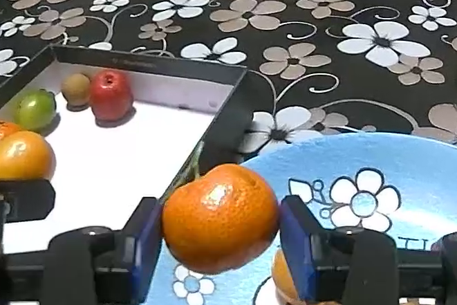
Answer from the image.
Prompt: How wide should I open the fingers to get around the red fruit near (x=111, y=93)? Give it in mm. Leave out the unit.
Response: 31

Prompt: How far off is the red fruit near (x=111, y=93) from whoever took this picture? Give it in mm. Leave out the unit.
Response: 356

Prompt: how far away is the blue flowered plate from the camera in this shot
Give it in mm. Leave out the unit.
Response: 261

